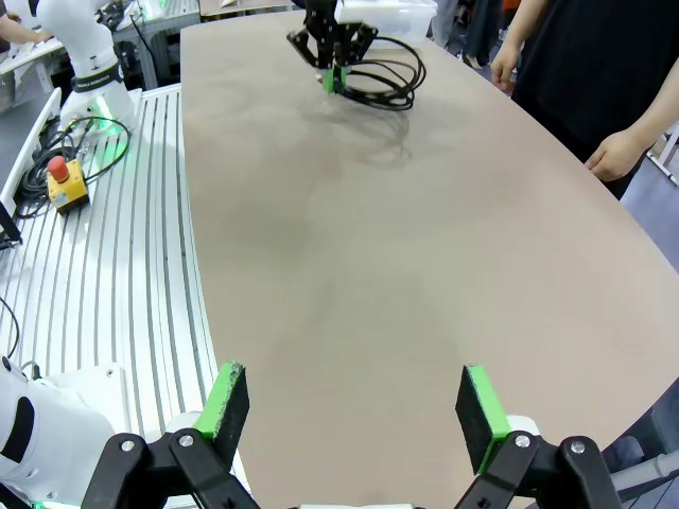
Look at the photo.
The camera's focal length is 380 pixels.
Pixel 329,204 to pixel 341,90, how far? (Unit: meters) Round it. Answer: 0.23 meters
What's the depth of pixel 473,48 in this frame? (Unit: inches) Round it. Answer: 118 inches
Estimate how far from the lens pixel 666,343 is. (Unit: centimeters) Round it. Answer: 33 centimeters
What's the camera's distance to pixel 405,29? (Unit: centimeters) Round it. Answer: 71 centimeters
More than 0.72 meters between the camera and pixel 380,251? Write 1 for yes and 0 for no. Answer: 0
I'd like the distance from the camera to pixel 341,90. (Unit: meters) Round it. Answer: 0.56 meters
